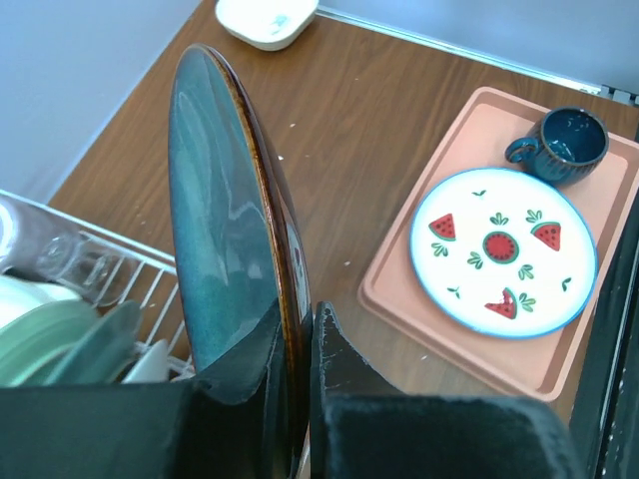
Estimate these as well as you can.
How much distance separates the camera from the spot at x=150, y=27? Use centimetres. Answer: 59 centimeters
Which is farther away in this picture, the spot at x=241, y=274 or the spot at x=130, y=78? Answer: the spot at x=130, y=78
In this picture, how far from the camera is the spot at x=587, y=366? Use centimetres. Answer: 43 centimeters
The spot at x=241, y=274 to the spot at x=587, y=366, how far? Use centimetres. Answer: 43 centimeters
